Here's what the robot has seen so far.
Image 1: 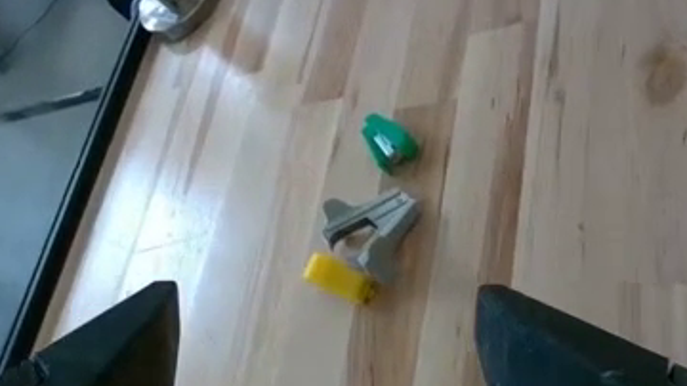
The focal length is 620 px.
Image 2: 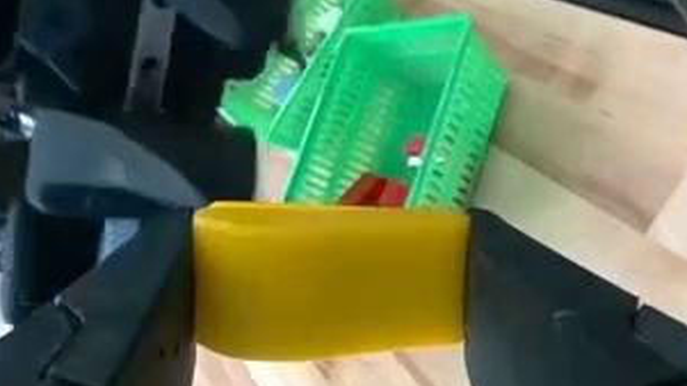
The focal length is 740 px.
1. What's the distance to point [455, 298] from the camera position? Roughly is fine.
Close to 0.1 m.
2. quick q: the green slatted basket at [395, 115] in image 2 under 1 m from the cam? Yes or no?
yes
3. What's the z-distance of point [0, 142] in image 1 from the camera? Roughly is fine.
Roughly 3.0 m from the viewpoint.
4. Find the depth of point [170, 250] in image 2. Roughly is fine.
The camera is 0.1 m from point [170, 250] in image 2.
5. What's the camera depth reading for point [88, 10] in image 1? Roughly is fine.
Roughly 3.2 m from the viewpoint.
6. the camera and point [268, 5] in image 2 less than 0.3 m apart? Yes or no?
yes
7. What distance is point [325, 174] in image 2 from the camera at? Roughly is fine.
About 0.5 m.
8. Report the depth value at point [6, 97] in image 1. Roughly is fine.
Its depth is about 3.2 m.
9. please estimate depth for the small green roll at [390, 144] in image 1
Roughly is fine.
Its depth is about 0.4 m.
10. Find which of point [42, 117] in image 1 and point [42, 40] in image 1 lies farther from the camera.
Farther: point [42, 40] in image 1
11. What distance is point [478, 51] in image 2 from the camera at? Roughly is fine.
Roughly 0.4 m.
